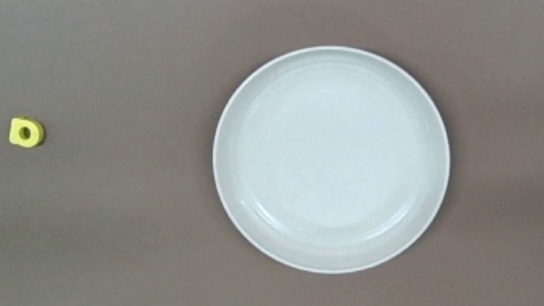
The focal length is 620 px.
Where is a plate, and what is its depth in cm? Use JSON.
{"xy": [330, 153], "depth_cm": 53.8}
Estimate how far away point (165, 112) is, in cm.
53.6
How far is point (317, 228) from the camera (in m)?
0.553
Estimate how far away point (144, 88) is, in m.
0.531
